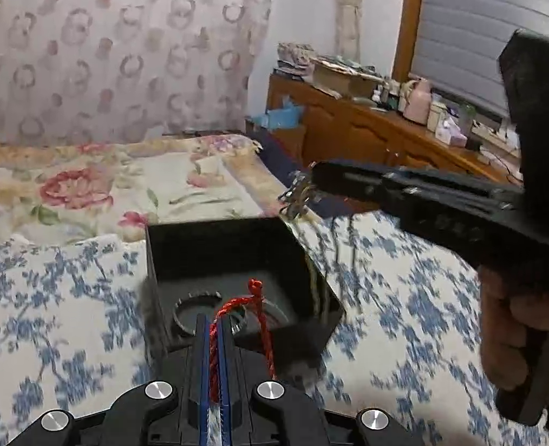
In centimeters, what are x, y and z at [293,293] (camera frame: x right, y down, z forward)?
(1.8, 6.3, 30.0)

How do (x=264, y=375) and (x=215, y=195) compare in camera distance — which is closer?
(x=264, y=375)

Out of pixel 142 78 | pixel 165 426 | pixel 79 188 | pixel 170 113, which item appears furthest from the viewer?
pixel 170 113

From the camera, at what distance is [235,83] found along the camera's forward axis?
6.786 ft

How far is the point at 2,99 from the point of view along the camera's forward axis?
1.319 meters

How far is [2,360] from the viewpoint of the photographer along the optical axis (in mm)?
176

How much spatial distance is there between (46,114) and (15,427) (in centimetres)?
195.6

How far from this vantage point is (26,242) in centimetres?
61.5

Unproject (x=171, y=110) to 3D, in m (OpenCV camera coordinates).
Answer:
(-0.632, -0.725, 1.967)

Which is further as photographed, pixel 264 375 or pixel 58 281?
pixel 58 281

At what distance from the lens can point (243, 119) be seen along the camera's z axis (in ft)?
7.317

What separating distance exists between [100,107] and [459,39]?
7.018ft

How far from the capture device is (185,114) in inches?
80.04

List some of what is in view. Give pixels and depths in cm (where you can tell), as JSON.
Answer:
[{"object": "open black box", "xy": [301, 263], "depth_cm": 29.0}, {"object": "floral cover", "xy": [106, 188], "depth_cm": 95.8}, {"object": "wooden dresser", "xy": [377, 133], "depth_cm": 157.6}, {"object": "red cord bracelet", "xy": [253, 307]}]

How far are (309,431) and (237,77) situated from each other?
88.22 inches

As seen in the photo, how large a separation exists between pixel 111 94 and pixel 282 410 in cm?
206.3

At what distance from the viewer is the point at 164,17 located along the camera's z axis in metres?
1.626

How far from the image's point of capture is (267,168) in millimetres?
1304
